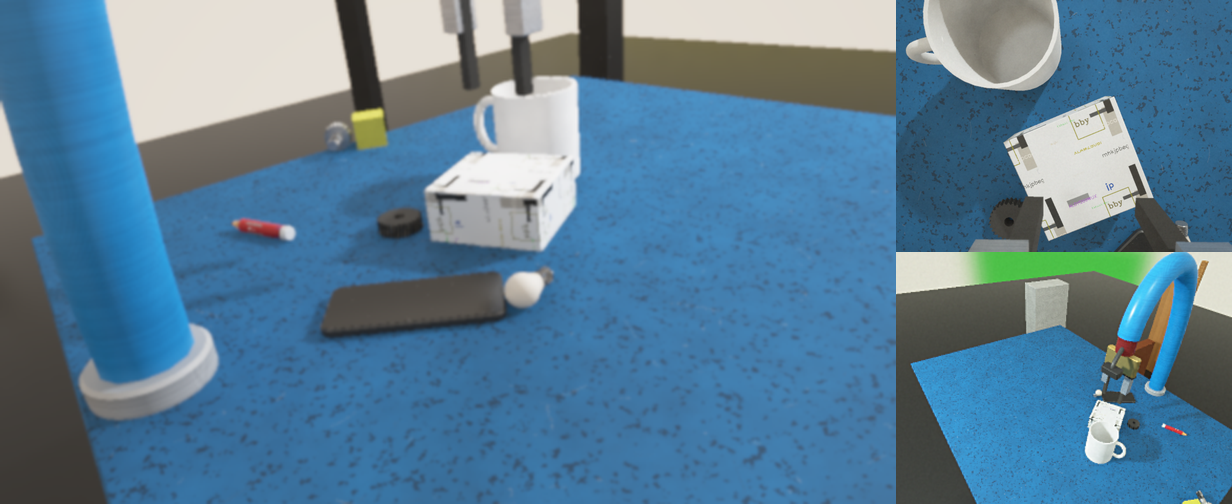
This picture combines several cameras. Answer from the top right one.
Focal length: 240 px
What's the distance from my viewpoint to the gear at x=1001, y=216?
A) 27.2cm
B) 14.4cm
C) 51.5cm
A
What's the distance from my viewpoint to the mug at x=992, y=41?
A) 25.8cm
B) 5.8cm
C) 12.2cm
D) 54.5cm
A
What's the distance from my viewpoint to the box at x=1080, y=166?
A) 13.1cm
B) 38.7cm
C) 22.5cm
C
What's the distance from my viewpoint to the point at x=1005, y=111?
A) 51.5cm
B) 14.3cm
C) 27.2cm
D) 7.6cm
C
